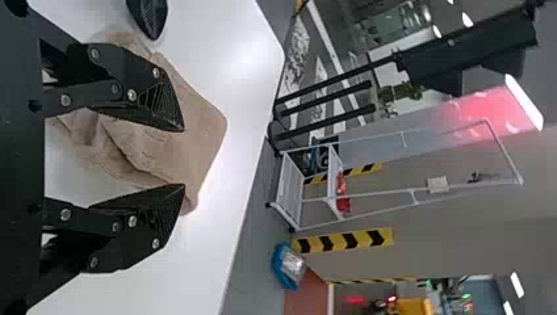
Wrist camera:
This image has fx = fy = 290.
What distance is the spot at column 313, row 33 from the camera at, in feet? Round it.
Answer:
Around 15 feet
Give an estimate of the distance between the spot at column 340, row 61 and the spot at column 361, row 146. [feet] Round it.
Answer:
Around 14 feet
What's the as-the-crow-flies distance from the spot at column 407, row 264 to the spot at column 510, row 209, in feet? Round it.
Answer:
Around 3 feet
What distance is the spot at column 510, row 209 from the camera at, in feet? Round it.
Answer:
Around 6 feet
